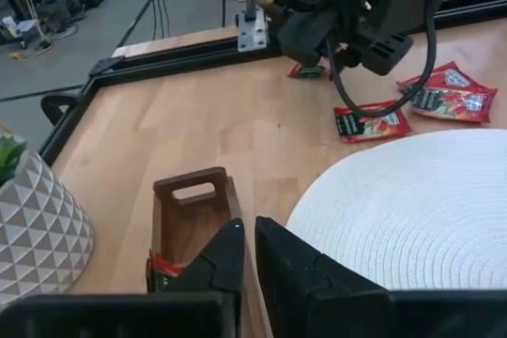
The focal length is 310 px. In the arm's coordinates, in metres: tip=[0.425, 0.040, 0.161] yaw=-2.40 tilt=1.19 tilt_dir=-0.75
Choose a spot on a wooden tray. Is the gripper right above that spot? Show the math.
Wooden tray: pixel (188, 211)
Spot straight below the gripper: below the image
Offset right in the image ≈ -0.072 m
Offset up in the image ≈ 0.138 m
Image right, in the arm's axes = (cos(yaw), sin(yaw)) = (cos(-2.40), sin(-2.40)) = (-0.737, -0.675)
Image up, in the arm's axes = (-sin(yaw), cos(yaw)) = (0.675, -0.737)
Move = offset right × image right + offset up × image up = -0.072 × (-0.737, -0.675) + 0.138 × (0.675, -0.737) = (0.146, -0.053) m
New position = tip + move = (0.425, 0.040) + (0.146, -0.053) = (0.571, -0.013) m
Distance to move = √(0.146² + (-0.053)²) = 0.155 m
Lined up (within 0.02 m)? 0.155 ≥ 0.02, so no
